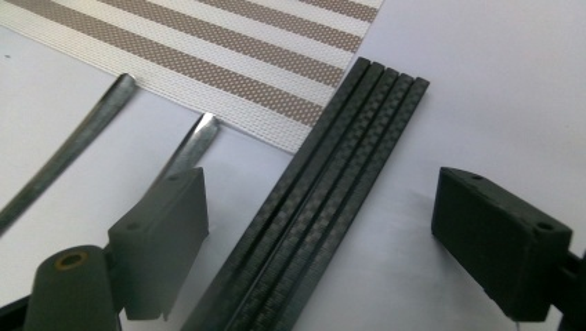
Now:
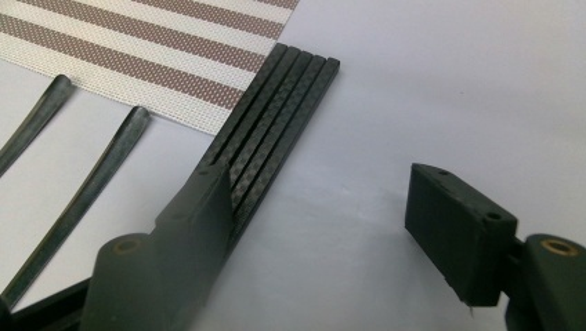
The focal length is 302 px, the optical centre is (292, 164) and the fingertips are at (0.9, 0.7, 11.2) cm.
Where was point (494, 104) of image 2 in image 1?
out of view
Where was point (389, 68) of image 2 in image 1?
[480, 93]
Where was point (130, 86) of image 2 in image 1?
[197, 91]
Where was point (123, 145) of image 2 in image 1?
[190, 155]
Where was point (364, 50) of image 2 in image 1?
[451, 71]
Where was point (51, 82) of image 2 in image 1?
[114, 80]
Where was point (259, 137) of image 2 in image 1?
[343, 159]
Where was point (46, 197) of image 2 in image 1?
[104, 205]
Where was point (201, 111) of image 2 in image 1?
[274, 124]
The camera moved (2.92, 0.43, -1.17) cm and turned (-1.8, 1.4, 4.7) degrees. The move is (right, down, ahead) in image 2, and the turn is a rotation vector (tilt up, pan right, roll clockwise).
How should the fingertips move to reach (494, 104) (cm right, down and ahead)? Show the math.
Same point in image 1: out of view, so can't triangulate
Depth: about 12.9 cm
Right of the camera = (x - centre x) * depth / focal length = (494 - 292) * 12.9 / 302 = 8.6 cm
Down from the camera = (y - centre y) * depth / focal length = (104 - 164) * 12.9 / 302 = -2.6 cm
From the fingertips = (right, down, depth) - fingertips = (8.6, -2.6, 12.9) - (0.9, 0.7, 11.2) = (7.7, -3.3, 1.7) cm
Between the fingers? no
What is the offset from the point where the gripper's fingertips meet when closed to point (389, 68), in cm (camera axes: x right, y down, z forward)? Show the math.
Same point in image 1: (480, 93)
Lens distortion: small
Corrected for the turn = (480, 93) rotated by (1.8, -1.4, -4.7) degrees = (465, 69)
Parallax in x = 465 - 389 = 76 px
Pixels from centre = 465 - 292 = 173 px
Depth = (focal length * move right - pixels from centre * move ahead) / parallax = (302 * 2.92 - 173 * (-1.17)) / 76 = (881.84 - (-202.41)) / 76 = 1084.25 / 76 = 14.3 cm
Right of the camera = (x - centre x) * depth / focal length = (389 - 292) * 14.3 / 302 = 4.6 cm
Down from the camera = (y - centre y) * depth / focal length = (68 - 164) * 14.3 / 302 = -4.5 cm
From the fingertips = (right, down, depth) - fingertips = (4.6, -4.5, 14.3) - (0.9, 0.7, 11.2) = (3.7, -5.2, 3.1) cm
Between the fingers? no
